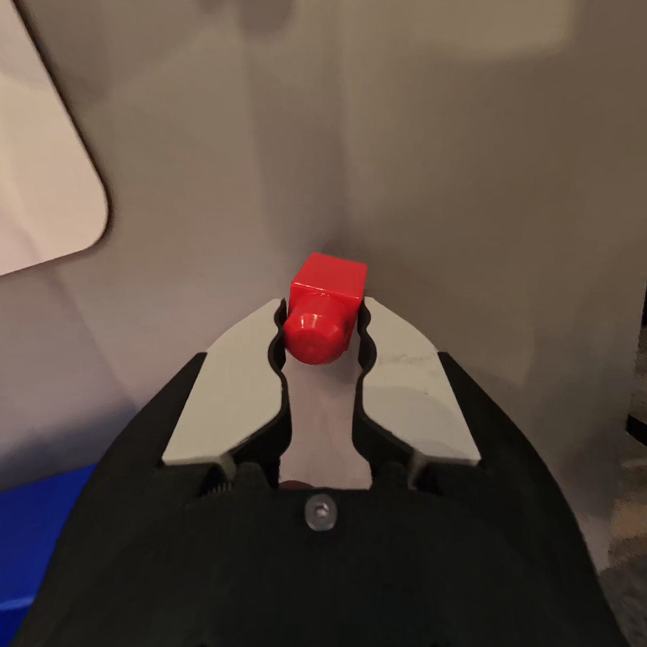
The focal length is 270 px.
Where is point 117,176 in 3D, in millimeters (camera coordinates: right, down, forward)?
(-113, -81, 149)

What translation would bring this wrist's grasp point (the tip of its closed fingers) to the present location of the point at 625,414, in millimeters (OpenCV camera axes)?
(218, 76, 53)

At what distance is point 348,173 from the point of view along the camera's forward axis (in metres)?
0.147

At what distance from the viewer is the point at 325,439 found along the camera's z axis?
20.9 centimetres

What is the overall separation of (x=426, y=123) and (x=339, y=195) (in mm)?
54

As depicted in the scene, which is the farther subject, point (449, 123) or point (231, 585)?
point (449, 123)

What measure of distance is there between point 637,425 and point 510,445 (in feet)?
1.382

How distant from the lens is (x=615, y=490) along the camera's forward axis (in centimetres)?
22.1

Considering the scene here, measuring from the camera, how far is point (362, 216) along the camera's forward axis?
154mm

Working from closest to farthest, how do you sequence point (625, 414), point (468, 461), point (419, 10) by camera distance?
point (468, 461) → point (419, 10) → point (625, 414)

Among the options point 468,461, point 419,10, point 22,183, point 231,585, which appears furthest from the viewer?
point 22,183

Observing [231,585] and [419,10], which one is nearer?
[231,585]

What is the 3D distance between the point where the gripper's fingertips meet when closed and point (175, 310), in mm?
101

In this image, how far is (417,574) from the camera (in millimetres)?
42

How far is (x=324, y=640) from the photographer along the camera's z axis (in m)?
0.036

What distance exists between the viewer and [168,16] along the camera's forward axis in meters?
0.126

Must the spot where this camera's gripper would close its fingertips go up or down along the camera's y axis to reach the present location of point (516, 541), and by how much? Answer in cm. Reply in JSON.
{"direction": "down", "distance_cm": 4.9}

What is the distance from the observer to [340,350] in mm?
109

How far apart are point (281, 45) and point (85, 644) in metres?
0.198

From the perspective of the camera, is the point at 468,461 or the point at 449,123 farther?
the point at 449,123

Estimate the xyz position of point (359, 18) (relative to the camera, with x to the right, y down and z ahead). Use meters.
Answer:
(0.016, -0.141, 0.125)

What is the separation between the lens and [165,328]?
0.588 feet

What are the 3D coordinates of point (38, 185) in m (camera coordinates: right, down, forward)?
(-0.155, -0.076, 0.148)

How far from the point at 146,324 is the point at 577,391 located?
299mm

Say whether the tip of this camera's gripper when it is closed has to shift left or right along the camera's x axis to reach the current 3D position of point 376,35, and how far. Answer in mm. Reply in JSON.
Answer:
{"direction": "right", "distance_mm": 25}

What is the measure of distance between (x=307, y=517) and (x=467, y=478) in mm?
35

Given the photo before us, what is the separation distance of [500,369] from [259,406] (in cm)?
17.8
